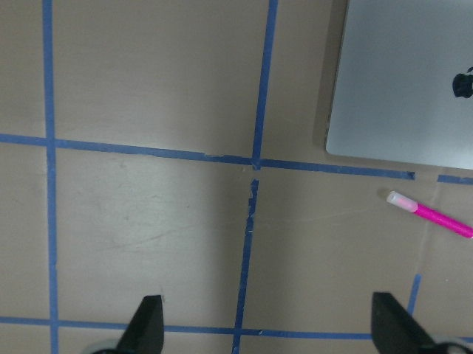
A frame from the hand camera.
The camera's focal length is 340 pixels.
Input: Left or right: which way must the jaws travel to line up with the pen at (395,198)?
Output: The pen at (395,198) lies to the gripper's right.
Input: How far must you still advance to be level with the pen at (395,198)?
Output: To be level with the pen at (395,198), the gripper must still advance 27.8 centimetres.
